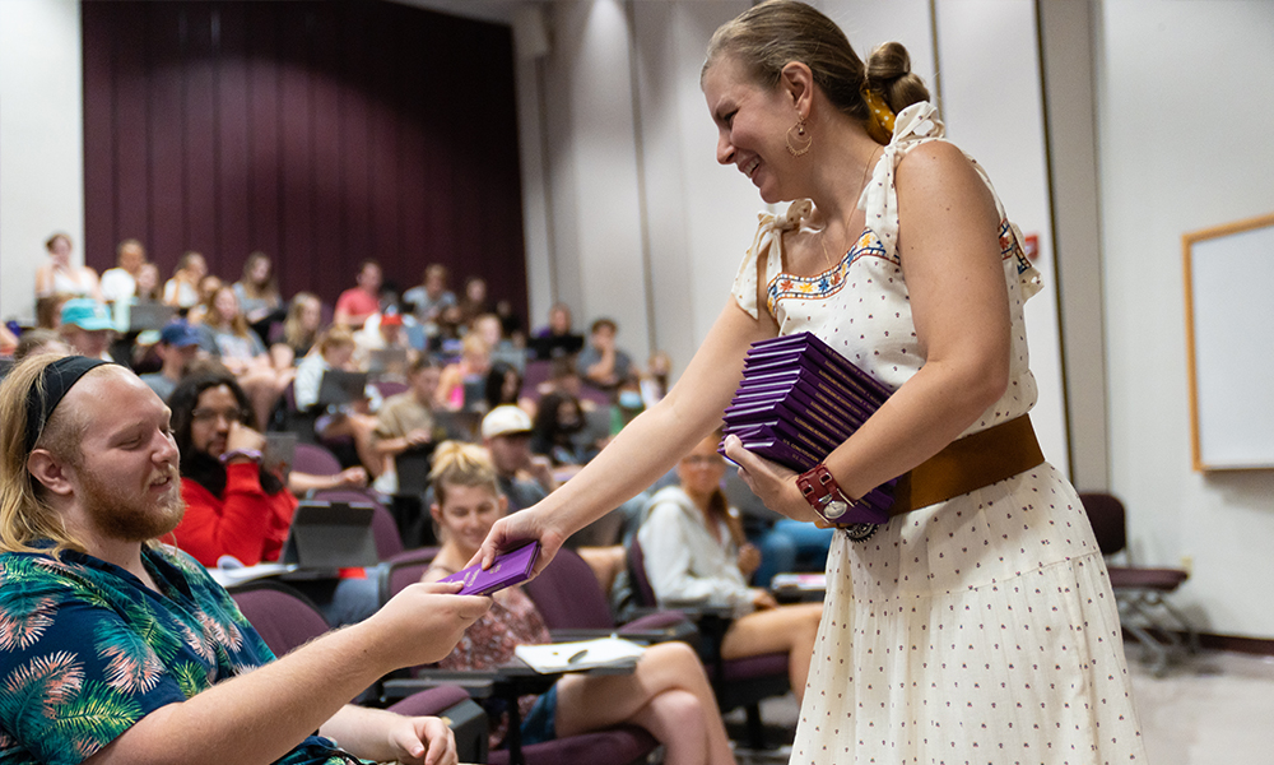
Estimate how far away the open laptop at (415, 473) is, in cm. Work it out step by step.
Opposite edges: (423, 444), (413, 497)
Real size: about 28.8 cm
Apparent size = sqrt((423 - 413)^2 + (497 - 444)^2) = 54 px
Focal length: about 1010 px
Depth = focal length * real size / apparent size = 1010 * 28.8 / 54 = 538.7 cm
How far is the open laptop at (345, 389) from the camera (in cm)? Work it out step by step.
Opposite edges: (319, 387), (365, 387)
Real size: about 28.0 cm
Apparent size = 365 - 319 = 46 px
Depth = focal length * real size / apparent size = 1010 * 28.0 / 46 = 614.8 cm
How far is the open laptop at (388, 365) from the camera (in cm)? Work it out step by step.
Opposite edges: (368, 365), (408, 365)
Real size: about 31.1 cm
Apparent size = 408 - 368 = 40 px
Depth = focal length * real size / apparent size = 1010 * 31.1 / 40 = 785.3 cm
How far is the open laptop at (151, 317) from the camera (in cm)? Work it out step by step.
Opposite edges: (129, 315), (174, 315)
Real size: about 29.5 cm
Apparent size = 174 - 129 = 45 px
Depth = focal length * real size / apparent size = 1010 * 29.5 / 45 = 662.1 cm
